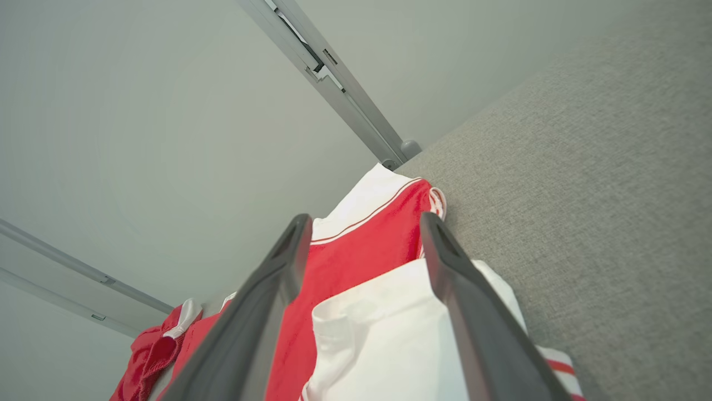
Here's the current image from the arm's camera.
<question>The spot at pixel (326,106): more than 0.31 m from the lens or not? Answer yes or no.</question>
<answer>Yes</answer>
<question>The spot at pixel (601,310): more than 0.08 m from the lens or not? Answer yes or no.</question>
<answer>Yes</answer>
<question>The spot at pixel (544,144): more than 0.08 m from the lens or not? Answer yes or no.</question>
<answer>Yes</answer>
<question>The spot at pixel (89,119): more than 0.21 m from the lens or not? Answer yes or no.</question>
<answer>Yes</answer>
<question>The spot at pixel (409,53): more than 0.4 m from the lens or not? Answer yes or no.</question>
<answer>Yes</answer>
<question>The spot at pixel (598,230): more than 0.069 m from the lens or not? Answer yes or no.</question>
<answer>Yes</answer>
